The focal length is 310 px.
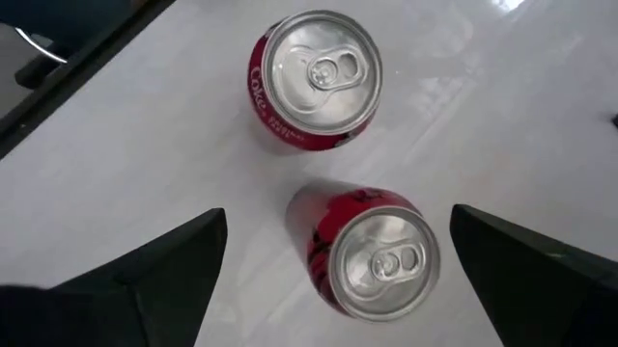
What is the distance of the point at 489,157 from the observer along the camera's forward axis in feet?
0.99

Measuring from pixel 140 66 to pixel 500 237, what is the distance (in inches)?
10.46

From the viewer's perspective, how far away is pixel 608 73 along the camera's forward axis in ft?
1.07

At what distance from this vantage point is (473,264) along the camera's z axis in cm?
9.4

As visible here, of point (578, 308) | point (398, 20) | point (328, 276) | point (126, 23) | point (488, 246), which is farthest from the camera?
point (398, 20)

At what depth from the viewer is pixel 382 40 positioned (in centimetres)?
28.1

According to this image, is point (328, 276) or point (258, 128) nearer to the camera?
point (328, 276)

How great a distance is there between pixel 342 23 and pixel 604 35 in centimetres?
35.6

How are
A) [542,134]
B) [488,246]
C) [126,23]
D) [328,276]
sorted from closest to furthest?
[488,246]
[328,276]
[126,23]
[542,134]

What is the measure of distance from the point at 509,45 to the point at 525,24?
0.03 meters

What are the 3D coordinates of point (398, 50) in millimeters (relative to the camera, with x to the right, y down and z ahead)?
(83, -111, 284)

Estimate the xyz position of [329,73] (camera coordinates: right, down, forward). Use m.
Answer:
(0.010, -0.045, 0.143)

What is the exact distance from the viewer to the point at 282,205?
0.27 metres

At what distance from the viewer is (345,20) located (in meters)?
0.14

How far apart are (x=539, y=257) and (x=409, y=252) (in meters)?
0.07

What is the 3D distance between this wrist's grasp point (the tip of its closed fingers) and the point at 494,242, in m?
0.05

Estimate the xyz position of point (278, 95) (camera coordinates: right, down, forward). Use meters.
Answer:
(-0.012, -0.033, 0.137)

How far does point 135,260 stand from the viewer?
0.218 feet

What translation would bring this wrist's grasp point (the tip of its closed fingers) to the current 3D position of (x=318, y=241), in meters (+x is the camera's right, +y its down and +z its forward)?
(-0.005, 0.014, 0.036)

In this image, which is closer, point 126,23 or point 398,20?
point 126,23

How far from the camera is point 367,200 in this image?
14.7 centimetres

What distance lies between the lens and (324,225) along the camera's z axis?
0.15m

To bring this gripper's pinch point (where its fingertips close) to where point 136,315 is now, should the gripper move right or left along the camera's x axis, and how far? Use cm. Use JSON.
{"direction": "left", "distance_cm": 4.3}

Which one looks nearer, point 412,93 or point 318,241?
point 318,241

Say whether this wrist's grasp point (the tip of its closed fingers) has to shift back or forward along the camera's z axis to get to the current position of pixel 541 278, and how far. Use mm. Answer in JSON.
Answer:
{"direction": "back", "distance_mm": 38}

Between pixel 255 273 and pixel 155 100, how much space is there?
0.16 m

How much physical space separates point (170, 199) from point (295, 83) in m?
0.17
